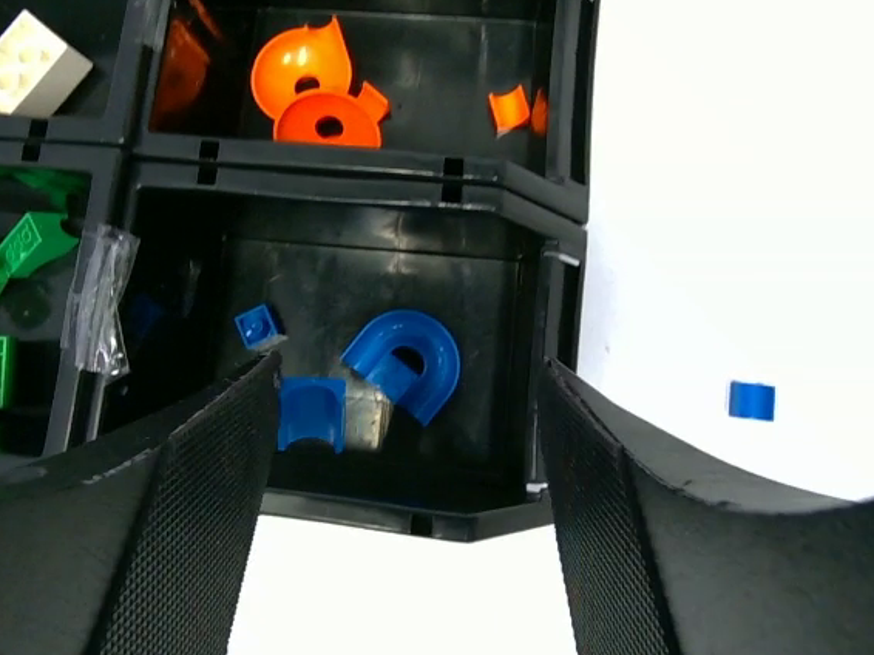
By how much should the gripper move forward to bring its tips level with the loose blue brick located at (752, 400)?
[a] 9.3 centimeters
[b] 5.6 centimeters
[b]
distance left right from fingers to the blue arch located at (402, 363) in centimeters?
Left 0.7 centimeters
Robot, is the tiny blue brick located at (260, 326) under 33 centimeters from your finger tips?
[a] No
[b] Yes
[b]
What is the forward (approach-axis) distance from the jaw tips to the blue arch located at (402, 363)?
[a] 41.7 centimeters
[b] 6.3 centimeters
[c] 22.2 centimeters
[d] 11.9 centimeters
[b]
